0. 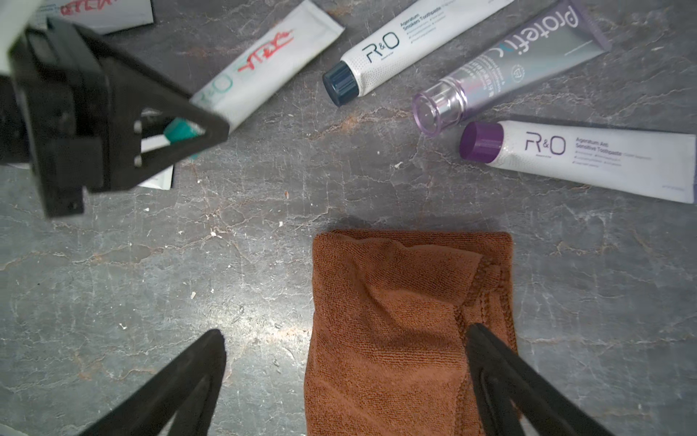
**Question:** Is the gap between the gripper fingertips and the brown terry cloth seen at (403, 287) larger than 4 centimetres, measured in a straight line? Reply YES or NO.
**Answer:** YES

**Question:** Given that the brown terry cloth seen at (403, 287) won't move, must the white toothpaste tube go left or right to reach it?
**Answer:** left

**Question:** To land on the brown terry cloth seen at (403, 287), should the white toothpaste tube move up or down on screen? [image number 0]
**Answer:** down

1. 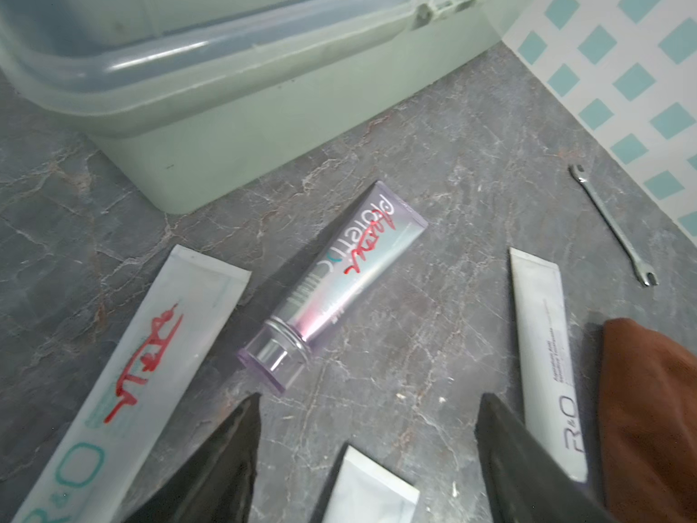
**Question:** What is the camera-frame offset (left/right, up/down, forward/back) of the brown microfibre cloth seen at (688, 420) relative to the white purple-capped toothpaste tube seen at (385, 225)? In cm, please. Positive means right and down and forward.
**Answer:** (23.1, 13.8, 0.6)

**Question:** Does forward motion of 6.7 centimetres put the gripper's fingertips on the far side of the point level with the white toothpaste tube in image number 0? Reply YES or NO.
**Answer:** NO

